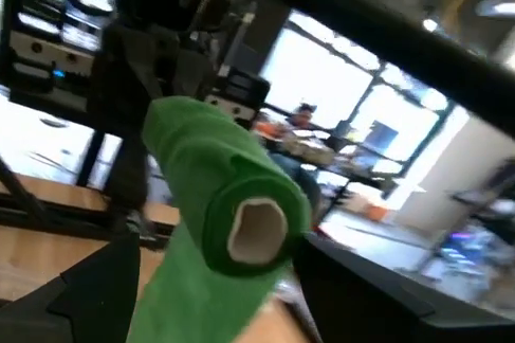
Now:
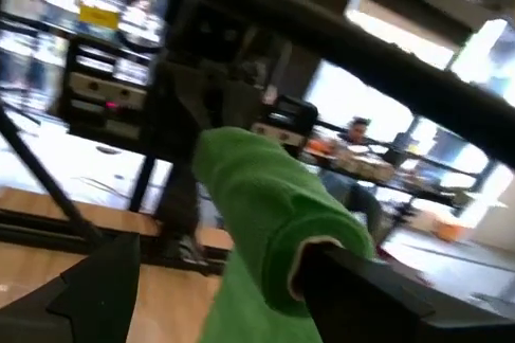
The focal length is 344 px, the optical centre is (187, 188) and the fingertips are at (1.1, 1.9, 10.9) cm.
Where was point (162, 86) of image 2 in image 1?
[111, 50]
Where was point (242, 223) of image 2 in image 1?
[185, 188]
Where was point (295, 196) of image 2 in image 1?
[234, 157]
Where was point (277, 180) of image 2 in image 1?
[219, 144]
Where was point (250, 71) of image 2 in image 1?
[203, 45]
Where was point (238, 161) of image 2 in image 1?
[185, 128]
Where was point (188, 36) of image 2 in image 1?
out of view
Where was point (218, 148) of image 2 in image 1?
[167, 117]
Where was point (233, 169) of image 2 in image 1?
[179, 137]
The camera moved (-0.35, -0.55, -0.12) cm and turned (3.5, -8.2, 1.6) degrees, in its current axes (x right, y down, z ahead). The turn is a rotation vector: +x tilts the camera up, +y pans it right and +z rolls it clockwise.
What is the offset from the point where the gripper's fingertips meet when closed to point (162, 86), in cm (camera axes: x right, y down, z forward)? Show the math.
Match in image 1: (111, 50)
Lens distortion: small
Without the rotation = (111, 50) rotated by (-3.5, 8.2, -1.6) degrees = (159, 78)
Parallax in y = 78 - 86 = -8 px, too small to triangulate
Depth ≈ 19.5 cm
Right of the camera = (x - centre x) × depth / focal length = (162 - 187) × 19.5 / 344 = -1.4 cm
Down from the camera = (y - centre y) × depth / focal length = (86 - 188) × 19.5 / 344 = -5.8 cm
Offset = (right, down, depth) - fingertips = (-1.4, -5.8, 19.5) - (1.1, 1.9, 10.9) = (-2.5, -7.7, 8.6) cm
Between the fingers? no
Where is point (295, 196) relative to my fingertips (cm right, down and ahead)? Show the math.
Match in image 1: (234, 157)
Lens distortion: small
Without the rotation = (234, 157) rotated by (-3.5, 8.2, -1.6) degrees = (285, 175)
Parallax in y = 175 - 196 = -21 px
Pixels from centre = 175 - 188 = -13 px
Depth = (focal length × move down - pixels from centre × move ahead) / parallax = (344 × (-0.55) - (-13) × (-0.12)) / (-21) = (-189.2 - 1.56) / (-21) = -190.76 / (-21) = 9.1 cm
Right of the camera = (x - centre x) × depth / focal length = (295 - 187) × 9.1 / 344 = 2.9 cm
Down from the camera = (y - centre y) × depth / focal length = (196 - 188) × 9.1 / 344 = 0.2 cm
Offset = (right, down, depth) - fingertips = (2.9, 0.2, 9.1) - (1.1, 1.9, 10.9) = (1.8, -1.7, -1.8) cm
Between the fingers? no
